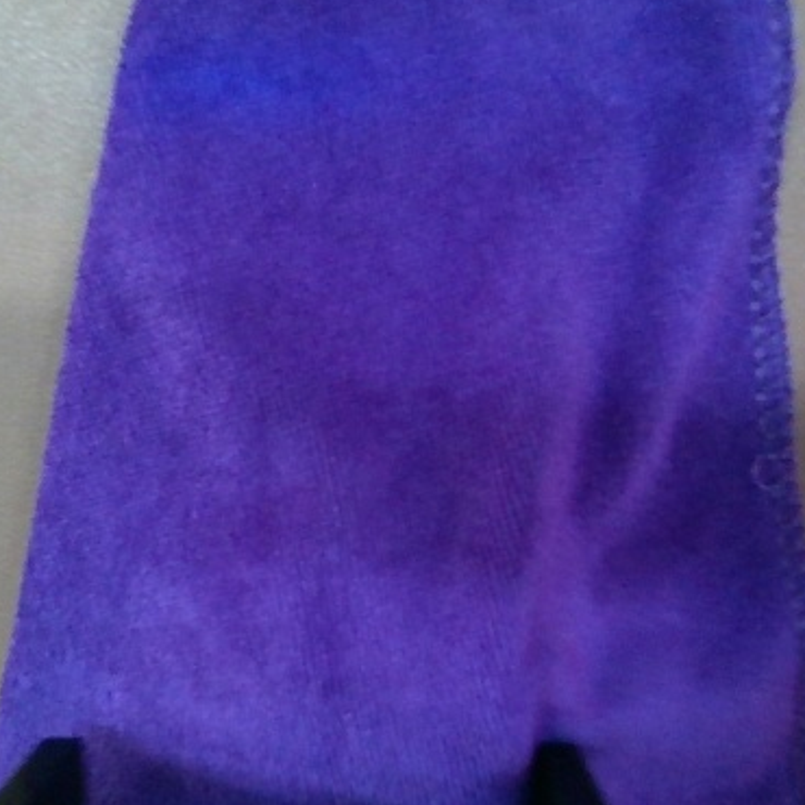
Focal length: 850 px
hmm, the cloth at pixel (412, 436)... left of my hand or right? right
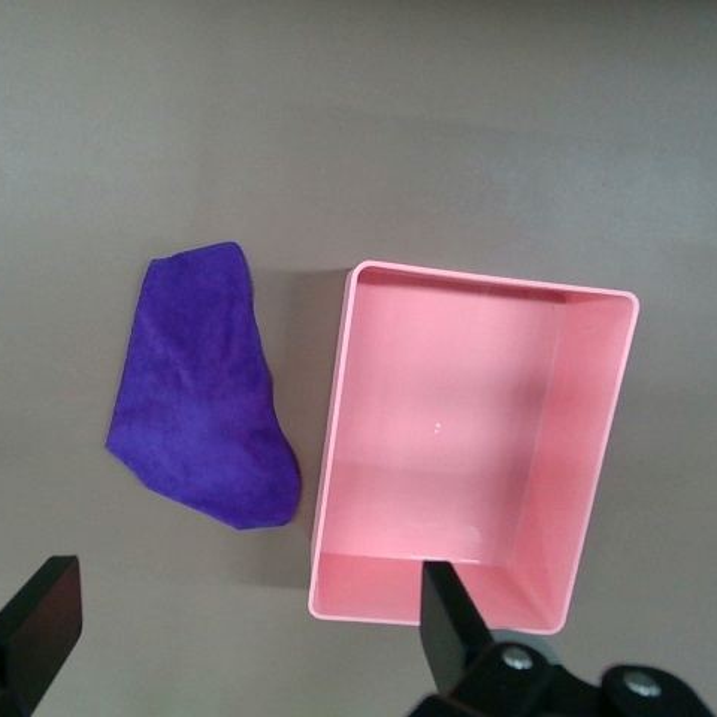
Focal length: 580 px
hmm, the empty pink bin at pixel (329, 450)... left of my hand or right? right
